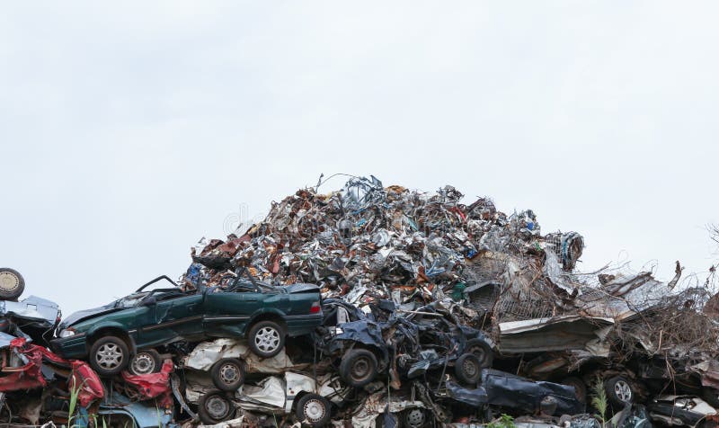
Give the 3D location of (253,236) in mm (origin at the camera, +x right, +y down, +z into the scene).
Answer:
(-3336, 695, 22703)

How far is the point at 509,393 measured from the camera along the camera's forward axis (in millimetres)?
13812

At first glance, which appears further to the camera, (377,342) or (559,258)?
(559,258)

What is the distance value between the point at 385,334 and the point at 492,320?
112 inches

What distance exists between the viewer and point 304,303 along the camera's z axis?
1361cm

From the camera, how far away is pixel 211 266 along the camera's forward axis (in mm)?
20500

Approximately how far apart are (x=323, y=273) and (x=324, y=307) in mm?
3606

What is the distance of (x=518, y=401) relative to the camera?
45.4ft

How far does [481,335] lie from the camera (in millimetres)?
14781

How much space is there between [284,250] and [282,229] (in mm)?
2191

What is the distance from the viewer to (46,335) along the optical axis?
13.3m

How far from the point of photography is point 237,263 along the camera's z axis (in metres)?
19.7

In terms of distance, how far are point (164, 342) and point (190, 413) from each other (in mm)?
1369

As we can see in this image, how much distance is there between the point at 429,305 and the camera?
15.7m

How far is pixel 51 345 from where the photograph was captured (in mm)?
12594

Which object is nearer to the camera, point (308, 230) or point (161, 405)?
point (161, 405)

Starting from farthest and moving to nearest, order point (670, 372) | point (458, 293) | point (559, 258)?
point (559, 258) > point (458, 293) > point (670, 372)

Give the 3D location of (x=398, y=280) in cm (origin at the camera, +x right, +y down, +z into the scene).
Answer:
(98, 166, 1808)

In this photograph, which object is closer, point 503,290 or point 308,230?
point 503,290

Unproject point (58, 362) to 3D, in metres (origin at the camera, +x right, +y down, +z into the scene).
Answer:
(-5.12, 2.53, 12.23)

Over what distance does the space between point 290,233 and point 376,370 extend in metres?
8.78

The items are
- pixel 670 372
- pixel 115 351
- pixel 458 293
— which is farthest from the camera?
pixel 458 293

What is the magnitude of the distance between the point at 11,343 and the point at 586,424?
1025 centimetres
